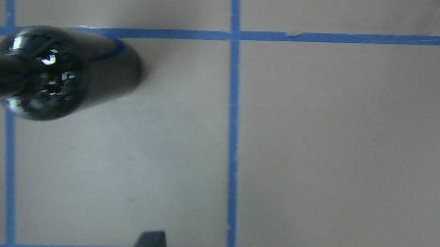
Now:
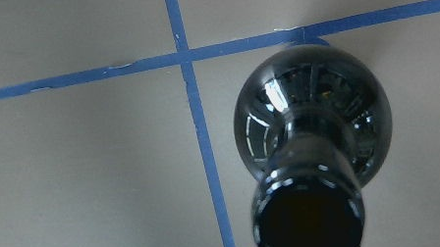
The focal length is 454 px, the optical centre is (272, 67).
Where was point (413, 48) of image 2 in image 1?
[175, 61]
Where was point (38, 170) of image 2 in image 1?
out of view
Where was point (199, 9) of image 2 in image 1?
out of view
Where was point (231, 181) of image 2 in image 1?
[23, 134]
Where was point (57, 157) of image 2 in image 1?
out of view
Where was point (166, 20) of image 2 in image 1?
[3, 1]
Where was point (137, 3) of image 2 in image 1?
out of view
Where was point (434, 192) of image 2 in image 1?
[171, 168]
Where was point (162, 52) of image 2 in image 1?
out of view
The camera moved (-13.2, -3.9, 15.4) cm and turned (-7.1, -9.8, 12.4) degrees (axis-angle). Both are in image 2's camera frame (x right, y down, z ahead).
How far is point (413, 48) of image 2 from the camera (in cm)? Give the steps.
Same point in image 1: (175, 61)
Lens distortion: small
With the camera's turn undone = (175, 61) rotated by (7.1, 9.8, -12.4) degrees = (248, 18)
Disparity in x = 248 - 413 = -165 px
Pixels from centre = 248 - 272 = -24 px
Depth = (focal length × move right - pixels from centre × move ahead) / disparity = (454 × (-13.2) - (-24) × 15.4) / (-165) = (-5992.8 - (-369.6)) / (-165) = -5623.2 / (-165) = 34.1 cm
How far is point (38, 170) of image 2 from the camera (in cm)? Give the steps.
Same point in image 1: out of view, so can't triangulate
Depth by eye ≈ 40.6 cm
